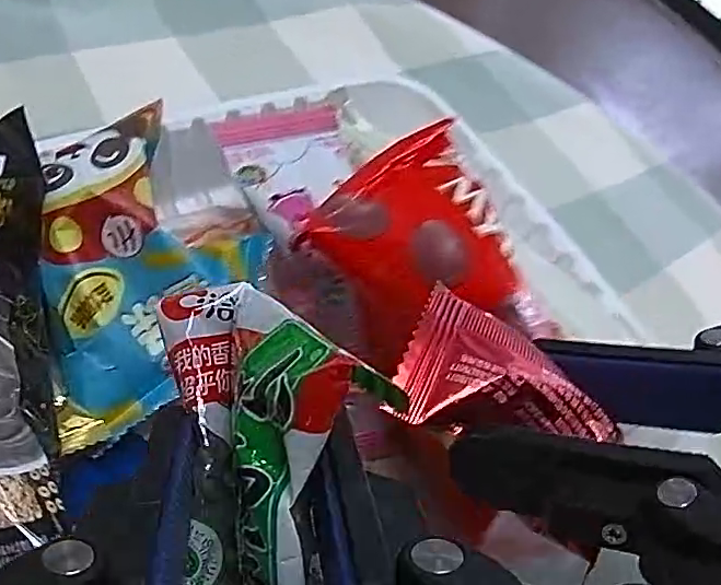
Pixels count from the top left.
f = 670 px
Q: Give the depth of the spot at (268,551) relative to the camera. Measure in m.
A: 0.107 m
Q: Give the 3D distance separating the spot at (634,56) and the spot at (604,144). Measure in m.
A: 1.577 m
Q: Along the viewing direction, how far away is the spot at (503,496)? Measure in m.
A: 0.134 m
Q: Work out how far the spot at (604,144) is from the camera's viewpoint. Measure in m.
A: 0.374 m
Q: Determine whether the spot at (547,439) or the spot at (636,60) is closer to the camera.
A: the spot at (547,439)
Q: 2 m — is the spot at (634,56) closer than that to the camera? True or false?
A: true
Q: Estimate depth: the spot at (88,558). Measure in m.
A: 0.074 m
